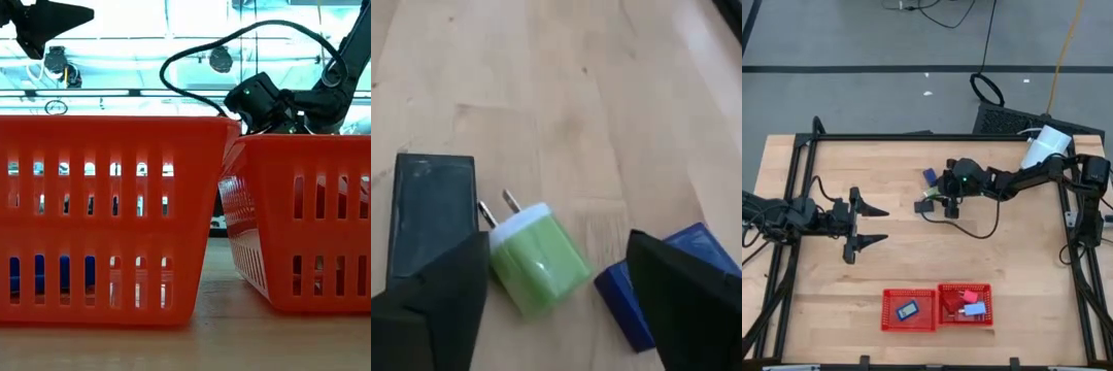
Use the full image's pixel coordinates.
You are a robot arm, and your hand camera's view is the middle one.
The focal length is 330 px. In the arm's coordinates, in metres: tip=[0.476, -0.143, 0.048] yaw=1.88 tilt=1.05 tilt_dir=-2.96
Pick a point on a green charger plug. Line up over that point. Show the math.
Green charger plug: at (539, 257)
Spot straight below the gripper: (541, 270)
Error right in the picture: about 0.000 m
Error up in the picture: about 0.005 m
Picture right, in the arm's axes = (cos(yaw), sin(yaw)) = (cos(1.88), sin(1.88)) = (-0.304, 0.953)
Picture up, in the arm's axes = (-sin(yaw), cos(yaw)) = (-0.953, -0.304)
Move = error right * picture right + error up * picture up = 0.000 * (-0.304, 0.953) + 0.005 * (-0.953, -0.304) = (-0.005, -0.002) m
Target = tip + move = (0.476, -0.143) + (-0.005, -0.002) = (0.471, -0.145) m
Length of the move = sqrt((-0.005)^2 + (-0.002)^2) = 0.005 m
Already lined up (within 0.02 m)? 0.005 < 0.02, so yes
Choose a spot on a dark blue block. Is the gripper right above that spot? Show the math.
Dark blue block: at (701, 244)
Spot straight below the gripper: (541, 270)
Error right in the picture: about 0.077 m
Error up in the picture: about 0.021 m
Picture right, in the arm's axes = (cos(yaw), sin(yaw)) = (cos(1.88), sin(1.88)) = (-0.304, 0.953)
Picture up, in the arm's axes = (-sin(yaw), cos(yaw)) = (-0.953, -0.304)
Move = error right * picture right + error up * picture up = 0.077 * (-0.304, 0.953) + 0.021 * (-0.953, -0.304) = (-0.043, 0.067) m
Target = tip + move = (0.476, -0.143) + (-0.043, 0.067) = (0.433, -0.076) m
Length of the move = sqrt((-0.043)^2 + 0.067^2) = 0.080 m
Lined up (within 0.02 m)? 0.080 >= 0.02, so no
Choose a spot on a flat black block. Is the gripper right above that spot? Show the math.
Flat black block: at (433, 214)
Spot straight below the gripper: (541, 270)
Error right in the picture: about -0.043 m
Error up in the picture: about 0.021 m
Picture right, in the arm's axes = (cos(yaw), sin(yaw)) = (cos(1.88), sin(1.88)) = (-0.304, 0.953)
Picture up, in the arm's axes = (-sin(yaw), cos(yaw)) = (-0.953, -0.304)
Move = error right * picture right + error up * picture up = -0.043 * (-0.304, 0.953) + 0.021 * (-0.953, -0.304) = (-0.007, -0.047) m
Target = tip + move = (0.476, -0.143) + (-0.007, -0.047) = (0.469, -0.190) m
Length of the move = sqrt((-0.007)^2 + (-0.047)^2) = 0.048 m
Lined up (within 0.02 m)? 0.048 >= 0.02, so no
